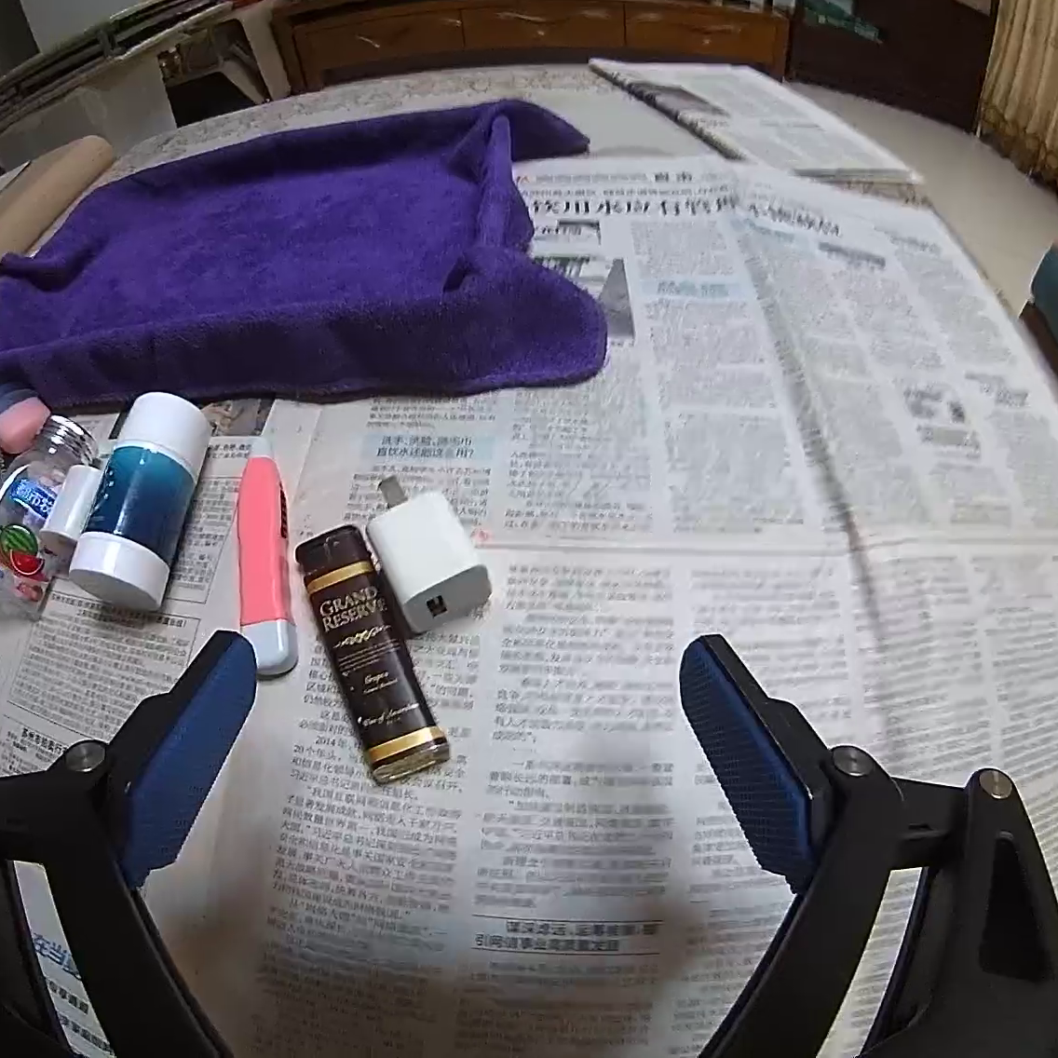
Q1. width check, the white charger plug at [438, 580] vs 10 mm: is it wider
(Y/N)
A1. Y

